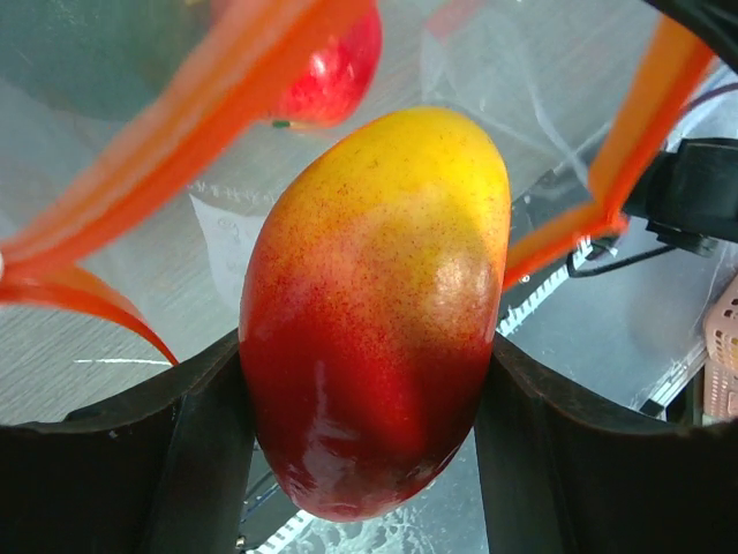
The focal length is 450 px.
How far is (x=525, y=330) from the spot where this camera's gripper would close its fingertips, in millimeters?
379

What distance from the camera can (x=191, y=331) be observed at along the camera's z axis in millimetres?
294

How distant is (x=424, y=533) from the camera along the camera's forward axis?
51.4cm

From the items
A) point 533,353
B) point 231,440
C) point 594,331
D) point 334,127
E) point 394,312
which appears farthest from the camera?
point 594,331

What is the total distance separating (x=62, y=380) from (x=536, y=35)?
1.352ft

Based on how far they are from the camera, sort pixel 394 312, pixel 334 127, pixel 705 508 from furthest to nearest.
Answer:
pixel 334 127 > pixel 394 312 > pixel 705 508

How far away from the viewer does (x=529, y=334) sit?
494mm

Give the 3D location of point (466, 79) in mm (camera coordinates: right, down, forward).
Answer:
(72, -148, 334)

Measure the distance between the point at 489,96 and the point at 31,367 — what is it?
0.357 meters

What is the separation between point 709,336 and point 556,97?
0.615 metres

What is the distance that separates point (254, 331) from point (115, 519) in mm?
39

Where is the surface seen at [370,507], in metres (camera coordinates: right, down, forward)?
(0.000, 0.054, 0.106)

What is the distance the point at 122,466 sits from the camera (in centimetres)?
6.2

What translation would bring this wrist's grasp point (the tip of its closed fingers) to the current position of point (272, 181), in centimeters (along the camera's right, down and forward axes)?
(-5.9, -7.9, 13.7)

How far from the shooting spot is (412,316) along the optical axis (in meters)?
0.082

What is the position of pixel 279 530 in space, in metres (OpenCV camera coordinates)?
(-0.079, 0.221, 0.396)

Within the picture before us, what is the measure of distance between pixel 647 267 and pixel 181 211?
0.567 metres

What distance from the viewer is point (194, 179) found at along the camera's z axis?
0.860ft

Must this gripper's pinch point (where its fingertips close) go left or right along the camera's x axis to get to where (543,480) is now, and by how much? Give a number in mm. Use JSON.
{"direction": "right", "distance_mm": 33}

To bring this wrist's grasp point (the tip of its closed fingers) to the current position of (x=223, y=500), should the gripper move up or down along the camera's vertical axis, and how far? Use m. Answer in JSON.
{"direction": "down", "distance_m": 0.034}

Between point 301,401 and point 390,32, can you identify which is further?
point 390,32

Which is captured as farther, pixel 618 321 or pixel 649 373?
pixel 649 373

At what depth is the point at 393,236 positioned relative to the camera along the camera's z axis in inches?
3.15

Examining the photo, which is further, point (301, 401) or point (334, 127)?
point (334, 127)

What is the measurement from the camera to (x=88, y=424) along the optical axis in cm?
6.4

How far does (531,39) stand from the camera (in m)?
0.354

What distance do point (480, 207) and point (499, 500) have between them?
0.222 ft
